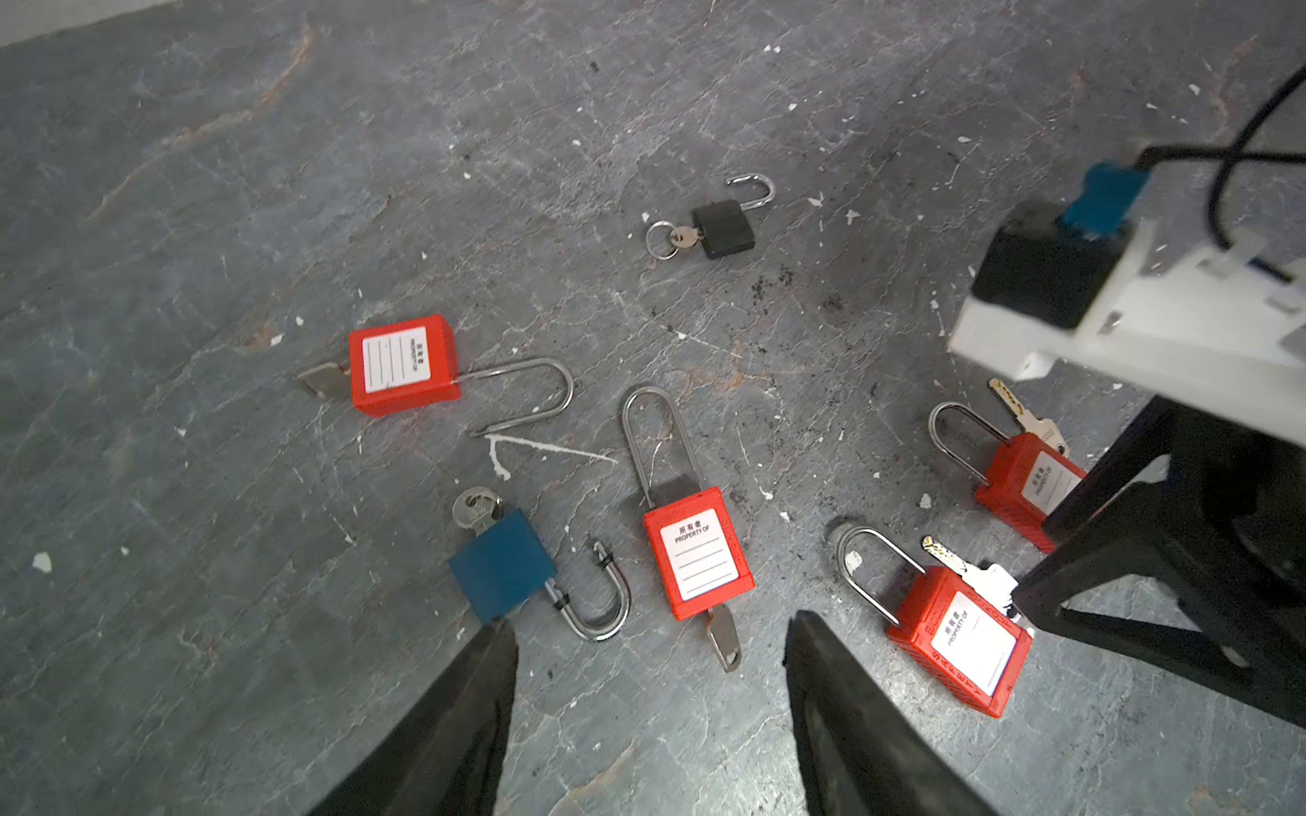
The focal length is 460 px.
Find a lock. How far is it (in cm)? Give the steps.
Location: (1031, 477)
Edge pixels: (977, 500), (1030, 431)
Span in the image = sqrt((1030 - 977)^2 + (500 - 431)^2) = 87 px
Actual span ≈ 4.2 cm
Depth = focal length * actual span / span in the image = 460 * 4.2 / 87 = 22.2 cm
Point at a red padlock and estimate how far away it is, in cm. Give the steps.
Location: (691, 531)
Edge pixels: (650, 540), (728, 514)
Span in the image = sqrt((728 - 650)^2 + (540 - 514)^2) = 82 px
Actual span ≈ 3.8 cm
Depth = focal length * actual span / span in the image = 460 * 3.8 / 82 = 21.3 cm
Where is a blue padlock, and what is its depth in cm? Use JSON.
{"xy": [505, 568], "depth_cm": 20.7}
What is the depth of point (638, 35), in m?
0.334
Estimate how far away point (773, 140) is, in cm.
31.1
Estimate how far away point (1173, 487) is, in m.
0.133
